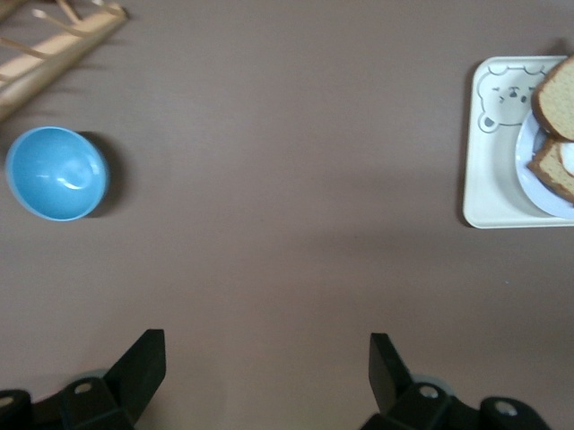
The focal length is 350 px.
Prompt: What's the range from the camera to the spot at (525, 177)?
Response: 54.3cm

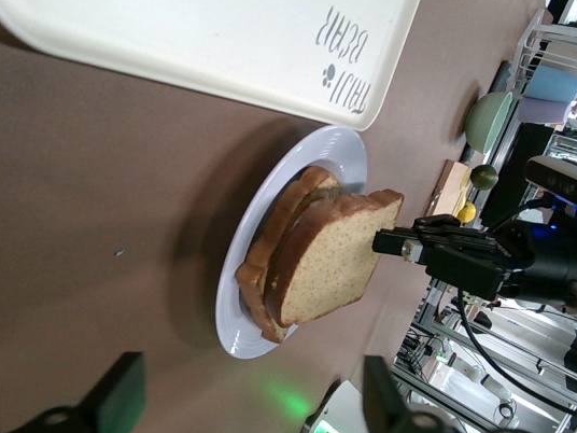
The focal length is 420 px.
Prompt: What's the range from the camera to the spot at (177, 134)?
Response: 24.1cm

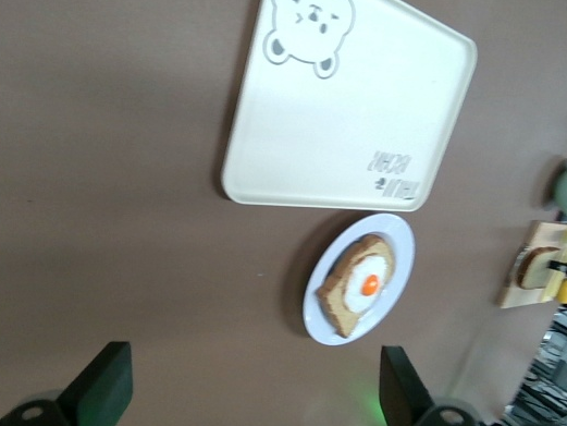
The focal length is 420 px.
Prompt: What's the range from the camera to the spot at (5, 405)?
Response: 41.5cm

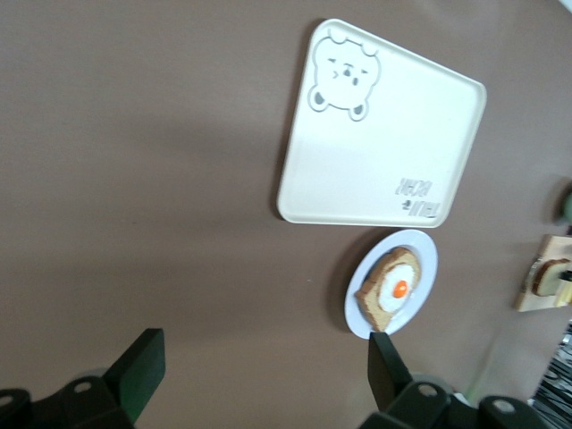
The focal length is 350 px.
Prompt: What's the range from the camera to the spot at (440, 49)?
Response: 53.6cm

